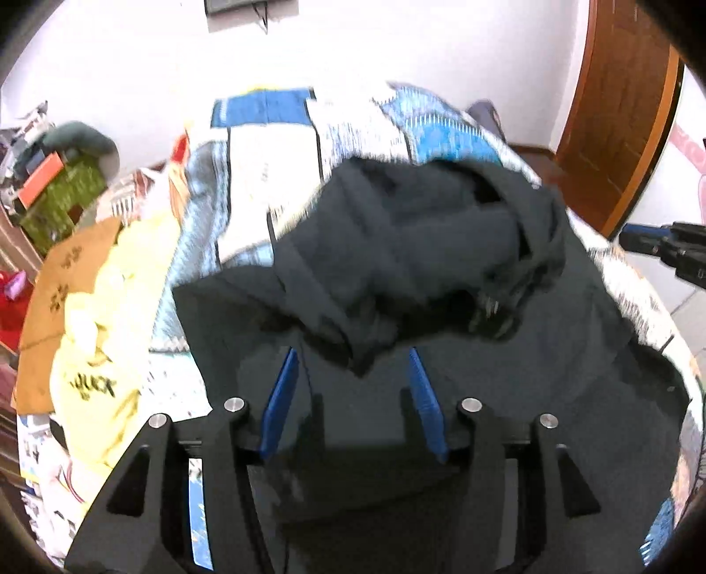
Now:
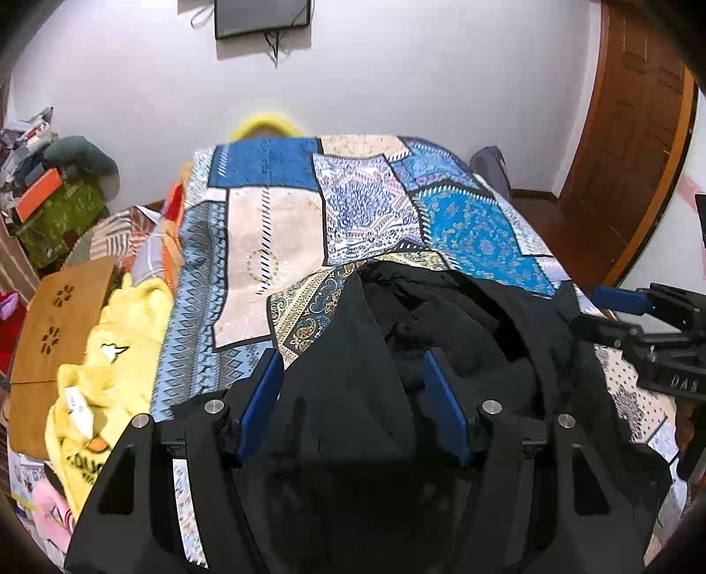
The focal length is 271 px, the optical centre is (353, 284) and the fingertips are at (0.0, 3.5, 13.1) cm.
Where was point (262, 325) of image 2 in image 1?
[263, 233]
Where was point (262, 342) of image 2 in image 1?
[263, 247]
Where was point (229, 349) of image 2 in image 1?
[232, 259]
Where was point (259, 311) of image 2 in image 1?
[260, 223]
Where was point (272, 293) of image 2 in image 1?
[272, 209]
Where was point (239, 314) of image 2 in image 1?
[241, 228]
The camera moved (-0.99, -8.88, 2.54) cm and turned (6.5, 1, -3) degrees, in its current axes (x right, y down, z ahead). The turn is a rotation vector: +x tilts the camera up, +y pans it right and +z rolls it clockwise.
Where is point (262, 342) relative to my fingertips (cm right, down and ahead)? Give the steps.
Same point in image 1: (263, 247)
Lens distortion: too large to triangulate
Depth by eye ≈ 31.7 cm
Right of the camera ≈ -11.2 cm
Down from the camera ≈ 7.2 cm
From the fingertips = (right, down, depth) − fingertips = (-11.2, 7.2, 31.7) − (0.0, 3.5, 13.1) = (-11.2, 3.7, 18.6) cm
If I closed now, would that point be between the fingertips? no
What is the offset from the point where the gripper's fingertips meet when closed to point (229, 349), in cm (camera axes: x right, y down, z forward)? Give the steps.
Same point in image 1: (232, 259)
Lens distortion: too large to triangulate
Depth by eye ≈ 31.9 cm
Right of the camera ≈ -16.0 cm
Down from the camera ≈ 8.4 cm
From the fingertips = (right, down, depth) − fingertips = (-16.0, 8.4, 31.9) − (0.0, 3.5, 13.1) = (-16.0, 4.9, 18.8) cm
If I closed now, would that point be between the fingertips? no
